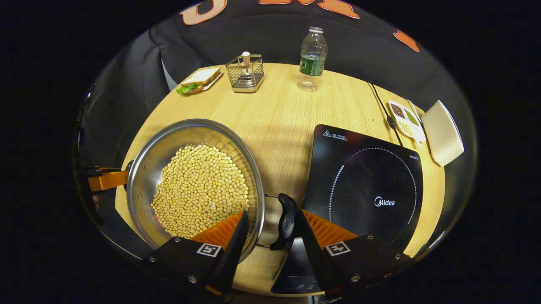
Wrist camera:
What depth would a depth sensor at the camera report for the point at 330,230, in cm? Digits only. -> 9.2
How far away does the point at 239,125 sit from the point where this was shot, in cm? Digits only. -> 28.0
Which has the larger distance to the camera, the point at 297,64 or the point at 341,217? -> point at 297,64
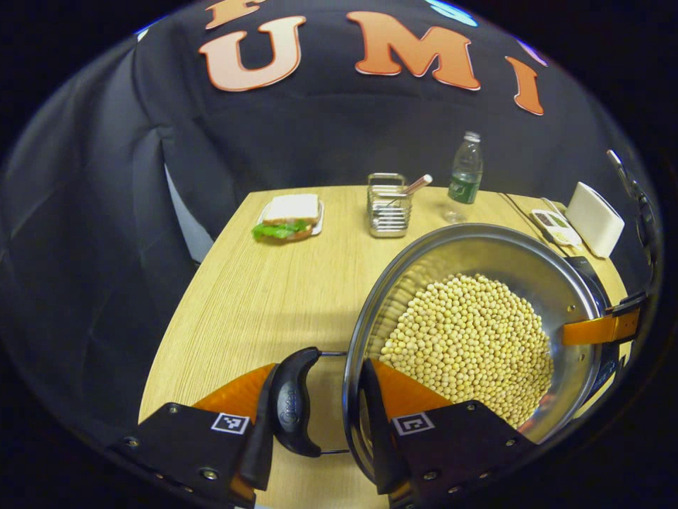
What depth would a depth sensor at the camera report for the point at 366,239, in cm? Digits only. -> 32.6
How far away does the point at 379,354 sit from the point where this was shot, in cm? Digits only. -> 16.3
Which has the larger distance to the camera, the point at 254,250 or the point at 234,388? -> point at 254,250
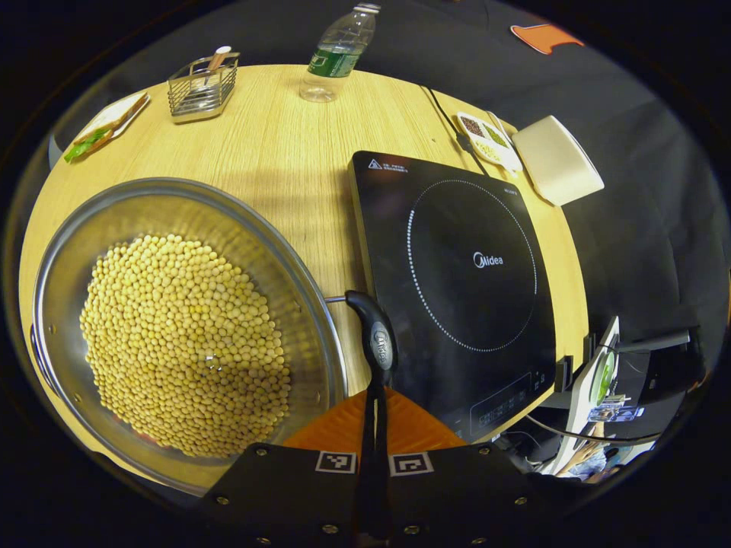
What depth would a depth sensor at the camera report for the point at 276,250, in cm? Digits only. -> 14.2
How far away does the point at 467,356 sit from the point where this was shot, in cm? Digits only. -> 20.2
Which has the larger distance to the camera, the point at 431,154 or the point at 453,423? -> point at 431,154
